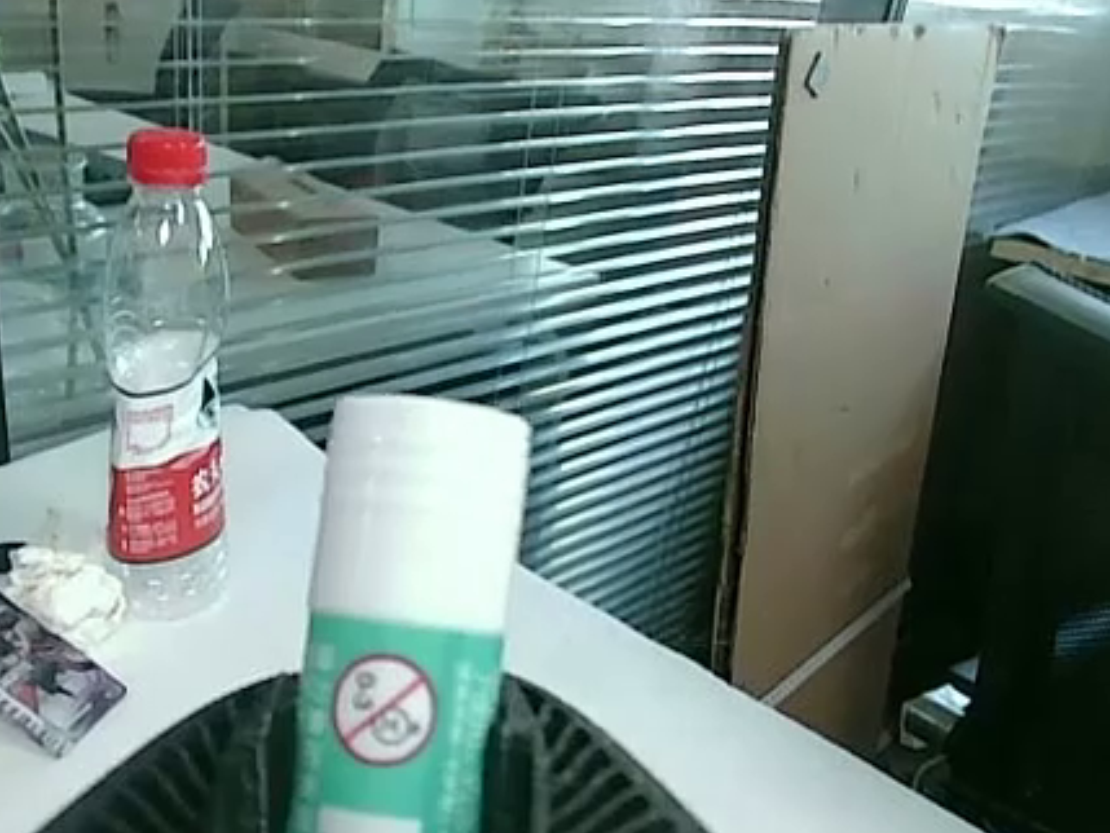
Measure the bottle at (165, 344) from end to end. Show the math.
Physical size ≈ 21.9 cm
Endpoints: (165, 130), (165, 616)
Size in pixels = 616 − 130 = 486 px
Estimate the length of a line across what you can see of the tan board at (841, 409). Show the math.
Physical size ≈ 64.5 cm
Endpoints: (807, 659), (894, 26)
Size in pixels = √((894 − 807)² + (659 − 26)²) = 639 px
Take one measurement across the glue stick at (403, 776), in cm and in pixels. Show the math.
Physical size ≈ 2.0 cm
Endpoints: (299, 764), (478, 786)
Size in pixels = √((478 − 299)² + (786 − 764)²) = 180 px
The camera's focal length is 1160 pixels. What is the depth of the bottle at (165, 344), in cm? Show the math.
Depth = focal length × physical size / size in pixels = 1160 × 21.9 / 486 = 52.3 cm
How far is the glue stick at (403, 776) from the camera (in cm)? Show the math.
Depth = focal length × physical size / size in pixels = 1160 × 2.0 / 180 = 12.9 cm
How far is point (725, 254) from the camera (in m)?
1.167
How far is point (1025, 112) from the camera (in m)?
1.333
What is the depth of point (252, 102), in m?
0.764
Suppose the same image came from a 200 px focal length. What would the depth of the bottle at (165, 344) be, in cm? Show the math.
Depth = focal length × physical size / size in pixels = 200 × 21.9 / 486 = 9.0 cm
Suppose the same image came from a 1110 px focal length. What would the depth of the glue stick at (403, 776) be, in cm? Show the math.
Depth = focal length × physical size / size in pixels = 1110 × 2.0 / 180 = 12.3 cm
